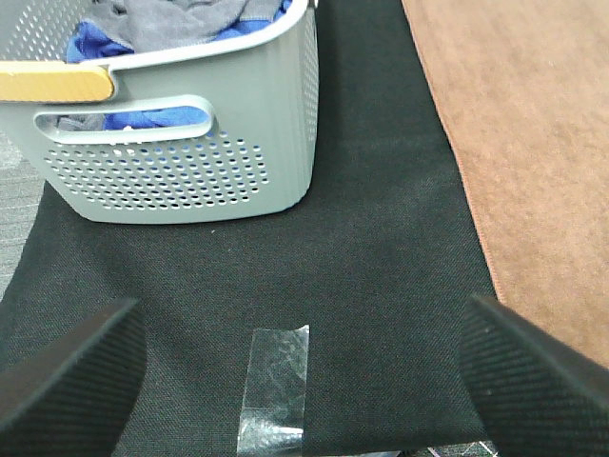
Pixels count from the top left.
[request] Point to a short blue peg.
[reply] no short blue peg in this image
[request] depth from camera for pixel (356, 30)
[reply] 58.8 cm
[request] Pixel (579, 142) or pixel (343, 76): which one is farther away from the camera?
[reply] pixel (343, 76)
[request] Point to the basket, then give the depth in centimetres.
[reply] (189, 162), 35.8 cm
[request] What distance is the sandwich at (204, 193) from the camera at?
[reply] not in frame
